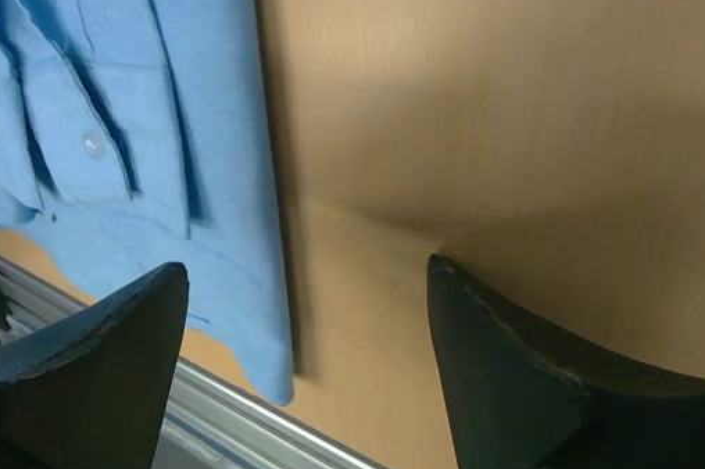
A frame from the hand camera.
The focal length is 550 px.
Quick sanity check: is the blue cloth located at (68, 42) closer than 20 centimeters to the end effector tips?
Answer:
Yes.
